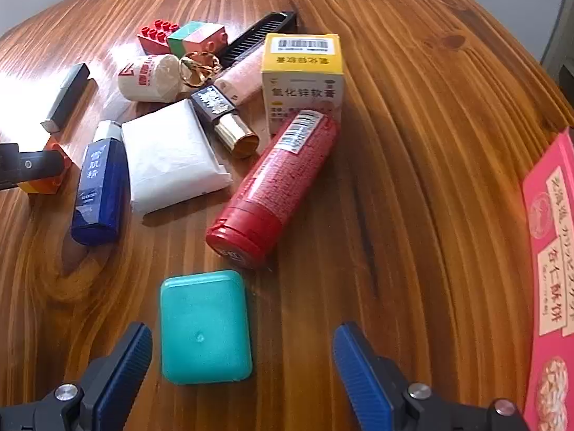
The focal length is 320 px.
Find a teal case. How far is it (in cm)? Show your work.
Position in the image: (206, 345)
Edge pixels: (198, 274), (208, 382)
Size in the image = √((208 − 198)² + (382 − 274)²) = 108 px
Actual size ≈ 4.9 cm
Distance = focal length × actual size ÷ size in the image = 320 × 4.9 ÷ 108 = 14.5 cm
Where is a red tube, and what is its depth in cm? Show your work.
Position in the image: (244, 233)
Edge pixels: (253, 170), (298, 202)
Size in the image = √((298 − 253)² + (202 − 170)²) = 55 px
Actual size ≈ 2.6 cm
Distance = focal length × actual size ÷ size in the image = 320 × 2.6 ÷ 55 = 15.1 cm
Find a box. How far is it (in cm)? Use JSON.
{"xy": [302, 70], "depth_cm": 14.8}
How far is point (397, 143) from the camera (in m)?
0.181
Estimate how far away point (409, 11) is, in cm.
25.9
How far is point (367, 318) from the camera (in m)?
0.141
